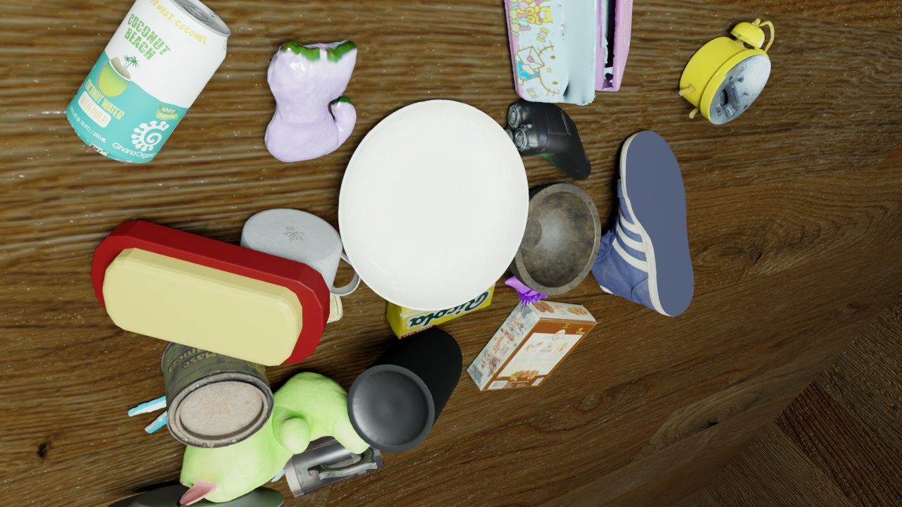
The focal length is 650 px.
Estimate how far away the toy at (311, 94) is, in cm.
47.1
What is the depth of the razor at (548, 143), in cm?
64.3
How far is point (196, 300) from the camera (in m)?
0.46
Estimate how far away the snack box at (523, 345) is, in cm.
92.4
